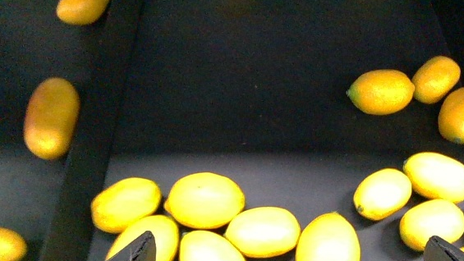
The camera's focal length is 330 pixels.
> How far is the lemon from the end effector fingertips?
0.247 metres.
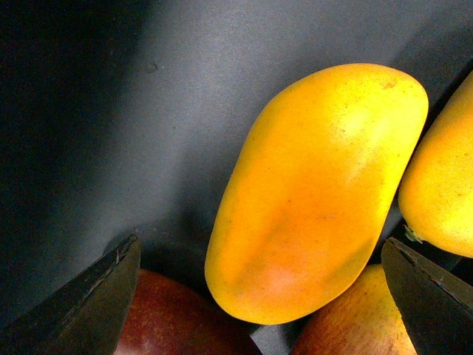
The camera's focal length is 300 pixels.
> How far is the mango at pixel (x=317, y=192) from the end effector fingertips?
0.027 metres.
